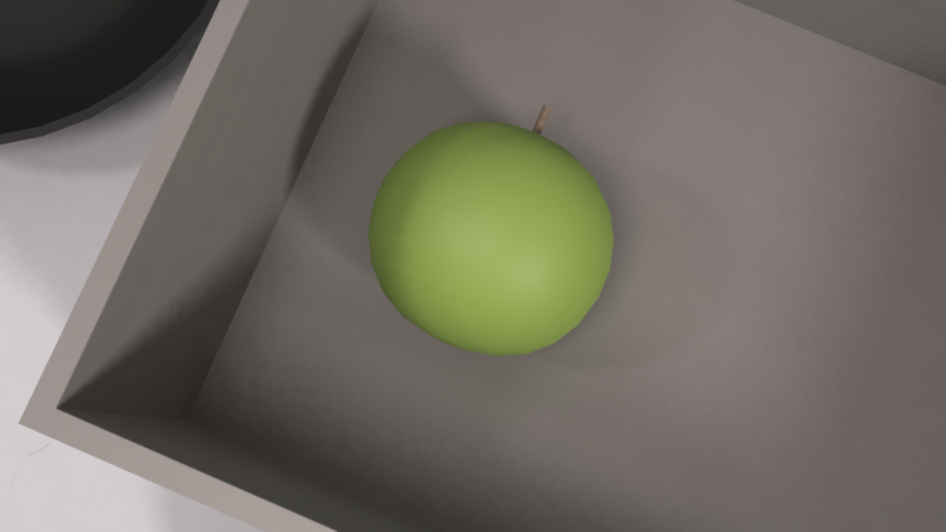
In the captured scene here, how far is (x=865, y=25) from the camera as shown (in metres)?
0.36

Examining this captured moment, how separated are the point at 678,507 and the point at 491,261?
4.27 inches

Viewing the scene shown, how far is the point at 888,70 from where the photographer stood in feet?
1.25

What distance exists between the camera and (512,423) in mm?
365

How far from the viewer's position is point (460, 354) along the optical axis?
0.37 meters

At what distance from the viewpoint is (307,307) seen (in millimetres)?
369

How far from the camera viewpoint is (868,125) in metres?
0.38

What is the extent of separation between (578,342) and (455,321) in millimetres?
65

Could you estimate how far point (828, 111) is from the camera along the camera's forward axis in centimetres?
37.9

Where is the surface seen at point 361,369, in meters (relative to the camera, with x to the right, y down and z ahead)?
(-0.034, 0.031, 0.367)

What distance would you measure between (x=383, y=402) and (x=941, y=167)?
188mm

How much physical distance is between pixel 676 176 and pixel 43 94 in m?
0.20

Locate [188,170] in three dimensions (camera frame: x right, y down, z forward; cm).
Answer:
(-6.3, -2.1, 26.9)

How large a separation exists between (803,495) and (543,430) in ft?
0.26

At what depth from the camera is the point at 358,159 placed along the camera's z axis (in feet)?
1.23

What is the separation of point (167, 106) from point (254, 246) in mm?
60

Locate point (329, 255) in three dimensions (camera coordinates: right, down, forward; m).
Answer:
(-0.044, -0.003, 0.372)

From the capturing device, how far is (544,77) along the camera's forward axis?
0.38 metres
